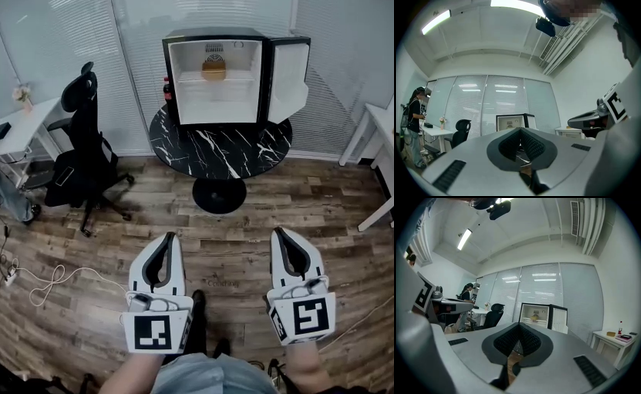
From the viewpoint of this shot, is the fridge near (510, 123) under 0.4m away? Return a boolean.
Answer:
False
How far is the spot at pixel (548, 99) from the fridge near (510, 123) in m?
Answer:
1.42m
depth from camera for the spot at pixel (529, 61)
Give it in m.
Answer:
1.87m
What's the distance from my viewpoint to the spot at pixel (542, 108) in m?
Answer:
1.59m
I need the actual distance from the spot at pixel (542, 108) to the spot at pixel (471, 95), not the on-screen one. Give it in m.
Answer:
1.97m
